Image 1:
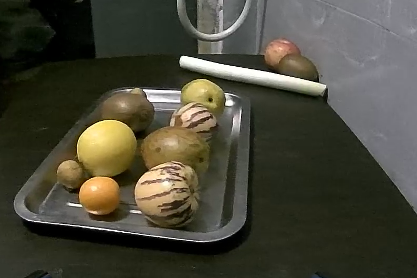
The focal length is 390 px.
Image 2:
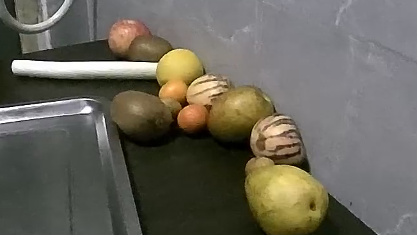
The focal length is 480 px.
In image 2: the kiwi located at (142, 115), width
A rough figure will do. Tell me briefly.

That'd be about 61 mm.

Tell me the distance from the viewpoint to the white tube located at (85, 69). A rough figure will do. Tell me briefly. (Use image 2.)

It's roughly 629 mm from the lens.

